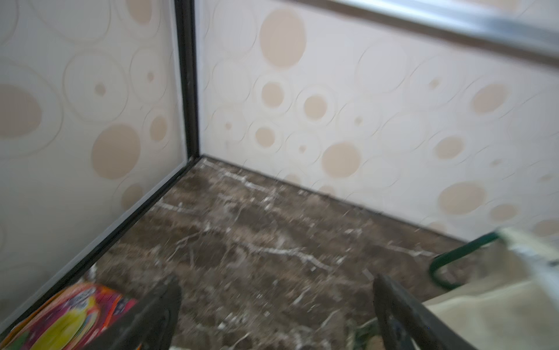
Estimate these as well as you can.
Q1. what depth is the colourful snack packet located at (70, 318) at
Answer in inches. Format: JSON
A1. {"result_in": 9.4}

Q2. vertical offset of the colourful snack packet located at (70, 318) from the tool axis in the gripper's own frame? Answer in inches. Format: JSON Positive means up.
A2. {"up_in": -6.6}

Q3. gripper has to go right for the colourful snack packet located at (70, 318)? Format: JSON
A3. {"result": false}

